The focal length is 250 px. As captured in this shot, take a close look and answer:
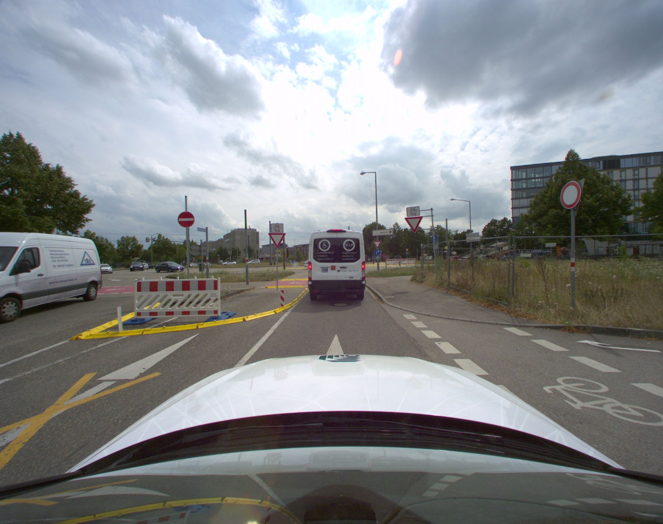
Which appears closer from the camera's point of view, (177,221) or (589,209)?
(177,221)

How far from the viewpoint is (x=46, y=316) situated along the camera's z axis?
7.27 metres

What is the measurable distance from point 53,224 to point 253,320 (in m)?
24.8

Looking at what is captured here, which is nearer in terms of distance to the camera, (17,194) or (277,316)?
(277,316)

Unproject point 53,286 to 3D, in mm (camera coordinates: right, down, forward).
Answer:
(-9393, 838, 8242)

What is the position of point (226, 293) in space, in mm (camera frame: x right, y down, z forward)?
(-4535, 1340, 10248)

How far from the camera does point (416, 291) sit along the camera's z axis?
9948 millimetres

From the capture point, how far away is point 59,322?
6442 millimetres

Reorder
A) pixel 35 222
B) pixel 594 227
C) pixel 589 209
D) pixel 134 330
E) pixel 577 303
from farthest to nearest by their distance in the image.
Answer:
1. pixel 594 227
2. pixel 589 209
3. pixel 35 222
4. pixel 577 303
5. pixel 134 330

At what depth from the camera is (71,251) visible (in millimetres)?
9308

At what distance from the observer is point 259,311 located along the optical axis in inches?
289

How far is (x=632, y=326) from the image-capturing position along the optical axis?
4702 mm

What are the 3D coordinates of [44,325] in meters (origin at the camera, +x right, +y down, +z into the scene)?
(-7.35, 1.62, 6.25)

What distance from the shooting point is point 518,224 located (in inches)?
2577

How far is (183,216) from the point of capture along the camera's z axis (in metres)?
9.12

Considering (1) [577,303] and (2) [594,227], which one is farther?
(2) [594,227]

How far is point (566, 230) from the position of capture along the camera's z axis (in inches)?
1190

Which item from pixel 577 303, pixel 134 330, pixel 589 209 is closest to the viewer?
pixel 134 330

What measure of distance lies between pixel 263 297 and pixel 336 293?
10.00 ft

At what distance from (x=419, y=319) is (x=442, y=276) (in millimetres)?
5205

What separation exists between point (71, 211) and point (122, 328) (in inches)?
968

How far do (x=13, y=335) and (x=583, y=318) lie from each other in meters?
12.3

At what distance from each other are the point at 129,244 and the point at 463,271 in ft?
274
